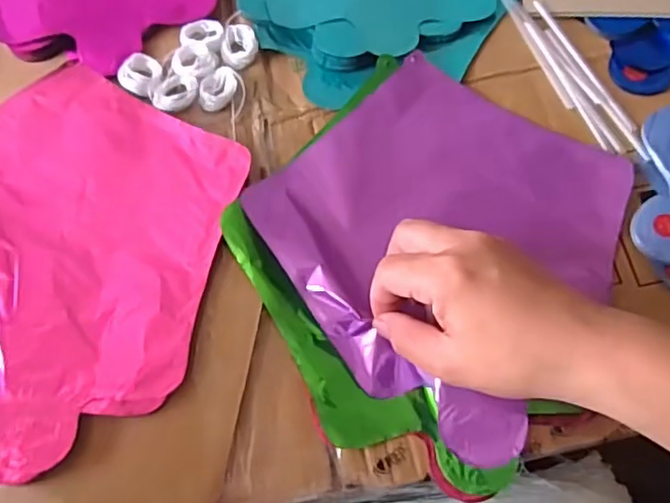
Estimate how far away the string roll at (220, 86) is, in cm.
42.6
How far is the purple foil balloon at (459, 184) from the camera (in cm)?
38.1
